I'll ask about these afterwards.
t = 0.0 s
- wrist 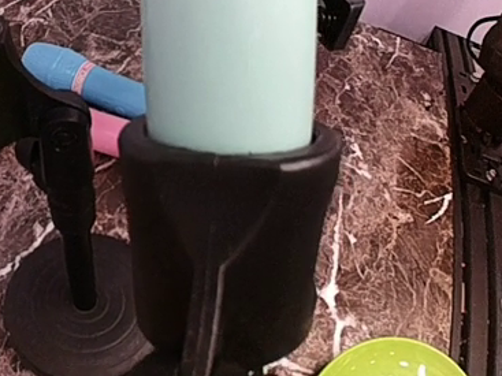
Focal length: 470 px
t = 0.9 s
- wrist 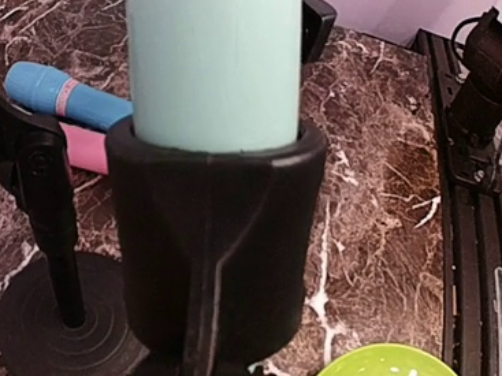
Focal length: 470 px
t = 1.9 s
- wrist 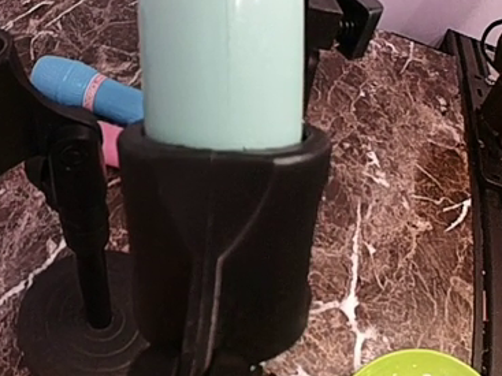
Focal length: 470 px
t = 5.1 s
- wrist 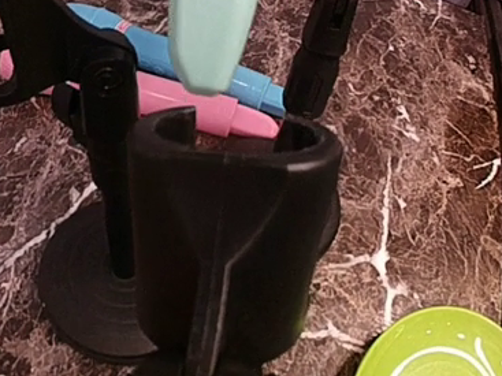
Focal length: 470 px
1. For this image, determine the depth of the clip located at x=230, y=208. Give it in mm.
78
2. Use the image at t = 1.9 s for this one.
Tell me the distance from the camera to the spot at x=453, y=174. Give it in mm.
453
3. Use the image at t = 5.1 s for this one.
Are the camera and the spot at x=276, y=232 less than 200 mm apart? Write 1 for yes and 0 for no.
1
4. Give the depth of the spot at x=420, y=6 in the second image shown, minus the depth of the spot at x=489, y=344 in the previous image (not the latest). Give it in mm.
304
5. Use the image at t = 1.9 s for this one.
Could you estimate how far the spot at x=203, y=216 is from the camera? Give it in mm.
77
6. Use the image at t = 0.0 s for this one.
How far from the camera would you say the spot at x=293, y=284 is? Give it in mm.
84
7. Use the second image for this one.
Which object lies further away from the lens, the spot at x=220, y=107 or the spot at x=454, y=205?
spot at x=454, y=205
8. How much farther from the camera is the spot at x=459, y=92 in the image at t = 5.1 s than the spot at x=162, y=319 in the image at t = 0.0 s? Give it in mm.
375
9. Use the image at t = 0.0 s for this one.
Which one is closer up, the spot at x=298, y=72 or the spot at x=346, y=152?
spot at x=298, y=72
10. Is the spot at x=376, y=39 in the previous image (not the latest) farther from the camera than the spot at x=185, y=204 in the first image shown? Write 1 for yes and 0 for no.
1
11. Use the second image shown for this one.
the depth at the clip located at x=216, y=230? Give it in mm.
76
